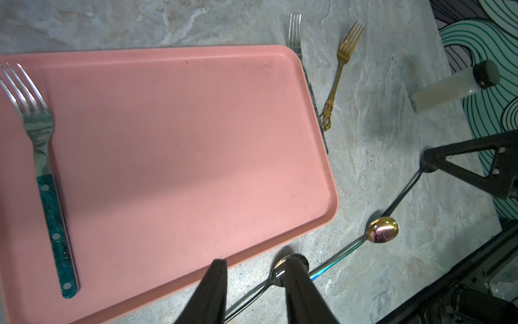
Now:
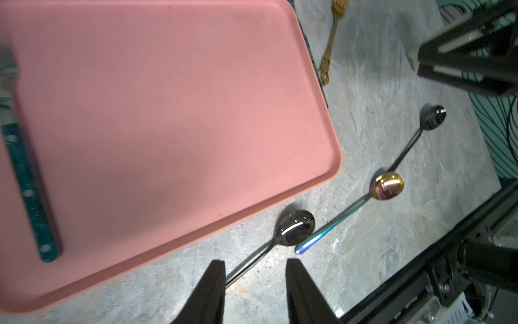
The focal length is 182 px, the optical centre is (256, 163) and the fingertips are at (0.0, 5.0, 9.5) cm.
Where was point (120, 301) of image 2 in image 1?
out of view
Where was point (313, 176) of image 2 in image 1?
[310, 219]
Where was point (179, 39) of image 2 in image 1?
[192, 90]
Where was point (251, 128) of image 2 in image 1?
[254, 172]
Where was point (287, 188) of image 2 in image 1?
[284, 231]
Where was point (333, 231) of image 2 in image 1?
[326, 272]
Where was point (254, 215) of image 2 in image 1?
[252, 257]
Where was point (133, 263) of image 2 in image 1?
[141, 301]
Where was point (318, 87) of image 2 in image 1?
[319, 134]
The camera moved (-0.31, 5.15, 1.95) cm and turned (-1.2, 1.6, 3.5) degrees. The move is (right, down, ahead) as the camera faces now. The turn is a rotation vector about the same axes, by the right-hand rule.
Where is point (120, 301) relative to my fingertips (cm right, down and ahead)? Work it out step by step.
Same point in image 1: out of view, so can't triangulate
Depth ~ 17.2 cm
Right of the camera ~ -13.0 cm
Down from the camera ~ 12.3 cm
From the fingertips = (right, down, depth) - fingertips = (-13.0, 12.3, 17.2) - (0.0, 5.0, 9.5) = (-13.0, 7.3, 7.7) cm
Between the fingers? no
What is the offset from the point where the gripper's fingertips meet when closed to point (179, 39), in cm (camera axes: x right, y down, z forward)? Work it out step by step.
Same point in image 1: (192, 90)
Lens distortion: small
Without the rotation = (192, 90) rotated by (1.2, -1.6, -3.5) degrees = (181, 89)
Parallax in y = 89 - 39 = 50 px
Pixels from centre = 89 - 163 = -74 px
Depth = (focal length * move down - pixels from centre * move ahead) / parallax = (182 * 5.15 - (-74) * 1.95) / 50 = (937.3 - (-144.3)) / 50 = 1081.6 / 50 = 21.6 cm
Right of the camera ~ -9.2 cm
Down from the camera ~ -13.9 cm
From the fingertips = (right, down, depth) - fingertips = (-9.2, -13.9, 21.6) - (0.0, 5.0, 9.5) = (-9.2, -18.9, 12.1) cm
Between the fingers? no
